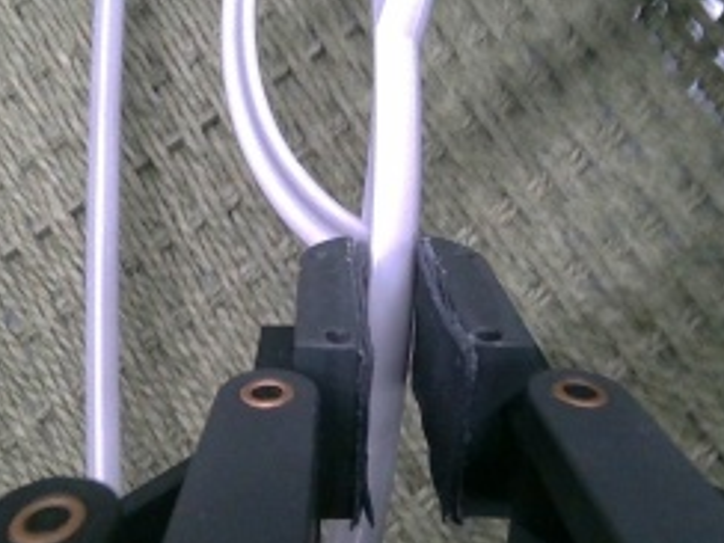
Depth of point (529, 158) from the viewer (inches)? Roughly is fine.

7 inches from the camera.

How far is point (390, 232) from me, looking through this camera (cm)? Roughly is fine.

I'd estimate 10 centimetres.

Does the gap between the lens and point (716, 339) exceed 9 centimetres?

yes

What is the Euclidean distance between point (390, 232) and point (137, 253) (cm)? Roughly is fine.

Close to 11 centimetres.

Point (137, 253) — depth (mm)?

Point (137, 253) sits about 188 millimetres away.

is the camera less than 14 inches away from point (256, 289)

yes

